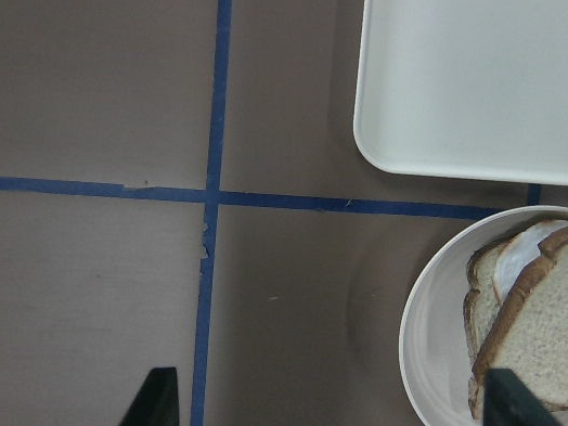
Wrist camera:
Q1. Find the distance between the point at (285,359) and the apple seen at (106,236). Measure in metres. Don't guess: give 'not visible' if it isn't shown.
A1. not visible

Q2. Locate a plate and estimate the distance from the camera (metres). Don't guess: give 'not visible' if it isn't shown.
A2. (433,340), 0.383 m

